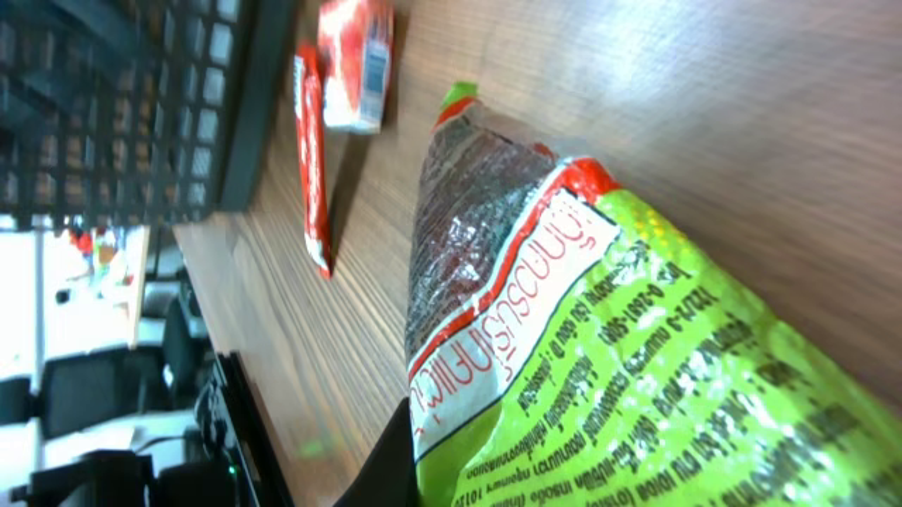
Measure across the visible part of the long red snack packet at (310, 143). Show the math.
Real span ≈ 14.5 cm
Edge pixels: (305, 45), (317, 264)
Span in pixels = √((317 - 305)² + (264 - 45)²) = 219 px
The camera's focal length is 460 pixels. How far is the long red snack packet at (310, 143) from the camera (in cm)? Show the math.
Distance = focal length · real span / span in pixels = 460 · 14.5 / 219 = 30.5 cm
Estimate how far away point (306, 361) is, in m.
0.365
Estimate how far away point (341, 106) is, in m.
0.269
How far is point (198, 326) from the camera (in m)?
2.158
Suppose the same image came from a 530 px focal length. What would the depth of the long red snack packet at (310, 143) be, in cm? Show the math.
Distance = focal length · real span / span in pixels = 530 · 14.5 / 219 = 35.1 cm
